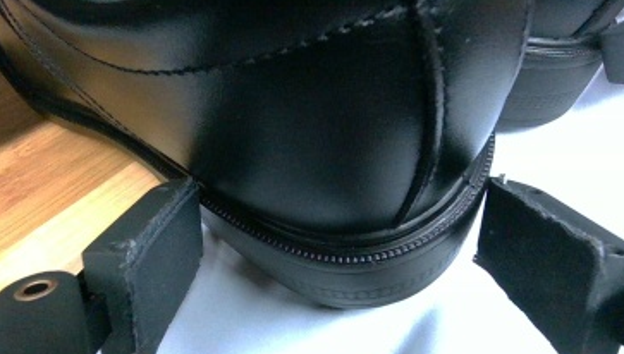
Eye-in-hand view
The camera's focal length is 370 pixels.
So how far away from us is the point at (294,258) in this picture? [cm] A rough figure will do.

8 centimeters

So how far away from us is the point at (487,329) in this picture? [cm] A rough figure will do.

11 centimeters

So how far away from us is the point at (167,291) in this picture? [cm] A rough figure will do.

8 centimeters

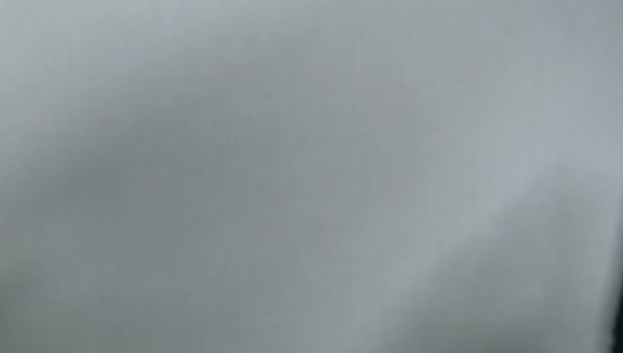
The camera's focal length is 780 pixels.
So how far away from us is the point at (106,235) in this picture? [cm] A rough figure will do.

13 centimeters

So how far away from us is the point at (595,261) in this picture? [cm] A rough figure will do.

14 centimeters

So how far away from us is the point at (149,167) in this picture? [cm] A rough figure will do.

13 centimeters

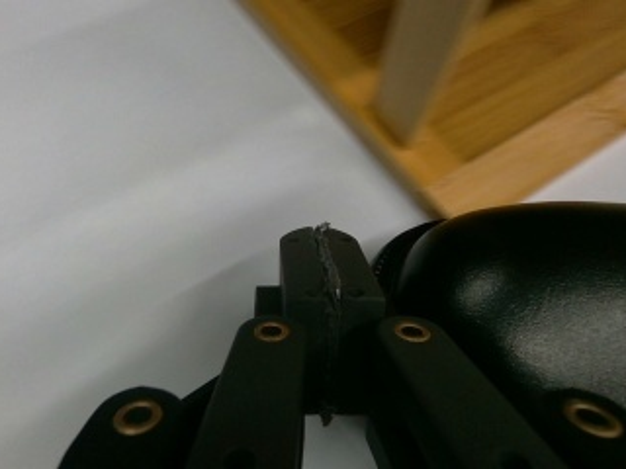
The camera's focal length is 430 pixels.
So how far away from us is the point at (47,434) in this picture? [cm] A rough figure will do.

12 centimeters

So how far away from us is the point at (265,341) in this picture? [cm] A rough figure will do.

7 centimeters

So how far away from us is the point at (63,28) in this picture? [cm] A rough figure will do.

18 centimeters

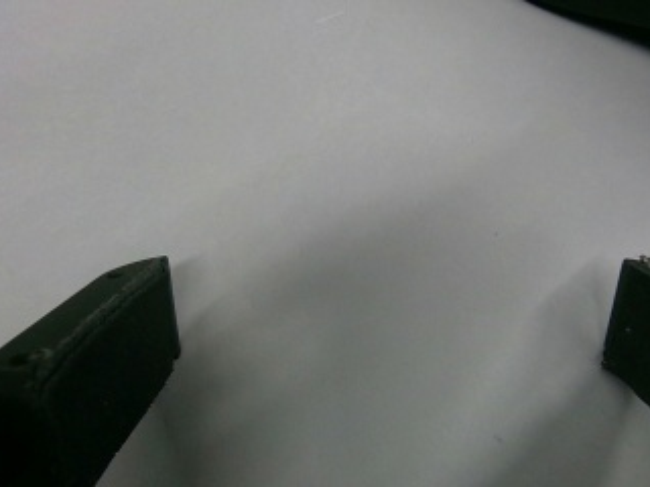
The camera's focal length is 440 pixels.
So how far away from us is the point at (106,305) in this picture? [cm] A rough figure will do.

7 centimeters

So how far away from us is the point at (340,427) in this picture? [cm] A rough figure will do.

11 centimeters

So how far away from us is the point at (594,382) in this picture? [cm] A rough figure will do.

11 centimeters

